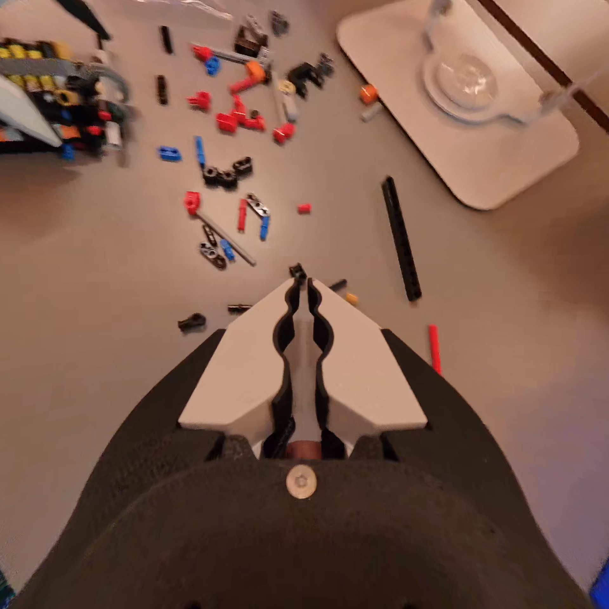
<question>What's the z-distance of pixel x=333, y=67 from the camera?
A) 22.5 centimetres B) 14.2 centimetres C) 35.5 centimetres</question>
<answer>A</answer>
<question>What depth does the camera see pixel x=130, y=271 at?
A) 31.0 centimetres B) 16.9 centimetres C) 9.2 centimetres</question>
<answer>B</answer>
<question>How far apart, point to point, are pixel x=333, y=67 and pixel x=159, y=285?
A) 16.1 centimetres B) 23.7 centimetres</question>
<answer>B</answer>
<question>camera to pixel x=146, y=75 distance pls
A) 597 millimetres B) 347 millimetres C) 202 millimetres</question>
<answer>C</answer>
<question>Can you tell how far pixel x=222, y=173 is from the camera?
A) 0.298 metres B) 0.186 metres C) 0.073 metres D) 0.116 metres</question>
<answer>B</answer>
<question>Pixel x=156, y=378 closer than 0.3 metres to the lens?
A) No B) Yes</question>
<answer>B</answer>
